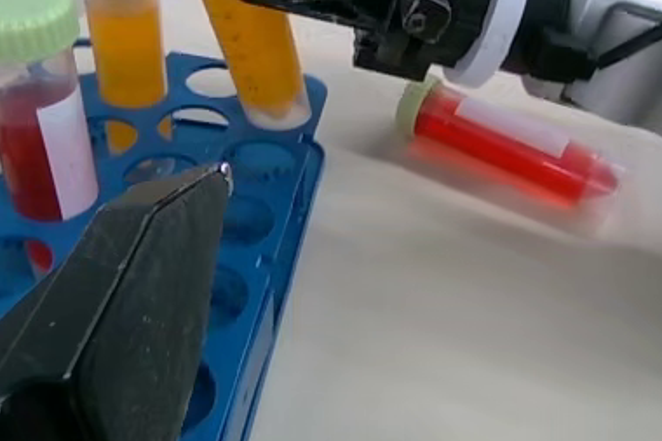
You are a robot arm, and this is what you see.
**Question:** Tell me the width of the red tube near <506, 140> in the real world.
**Answer:** 1 inch

**Question:** How big is the red tube near <506, 140> along its longest side?
**Answer:** 4 inches

